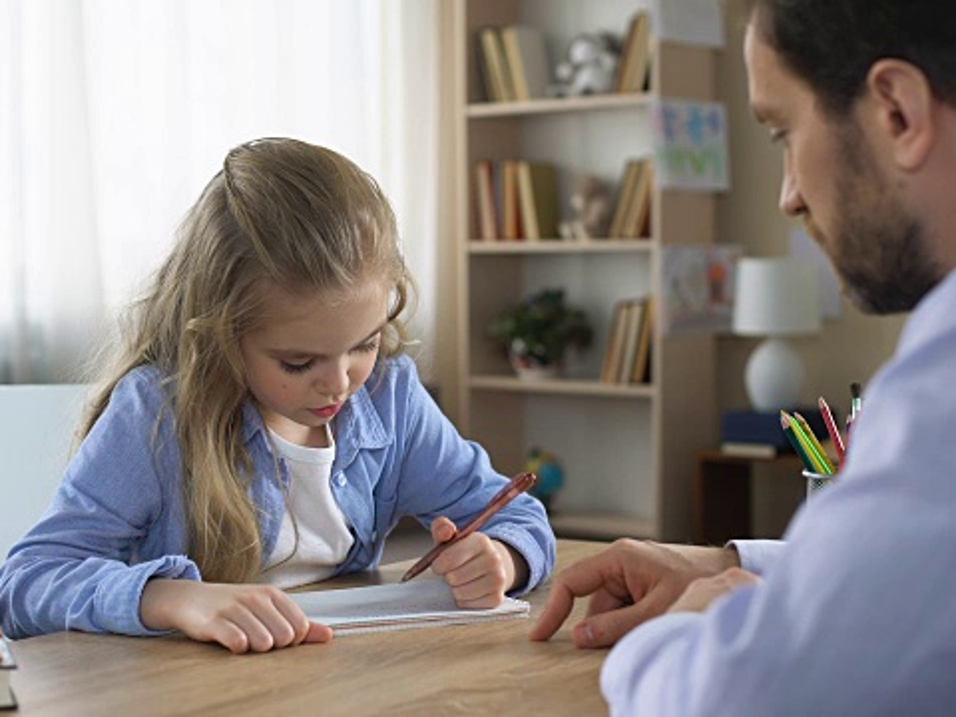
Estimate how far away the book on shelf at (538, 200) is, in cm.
538.7
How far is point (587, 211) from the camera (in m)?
5.254
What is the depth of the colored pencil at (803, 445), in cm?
174.7
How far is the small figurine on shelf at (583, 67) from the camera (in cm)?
523.8
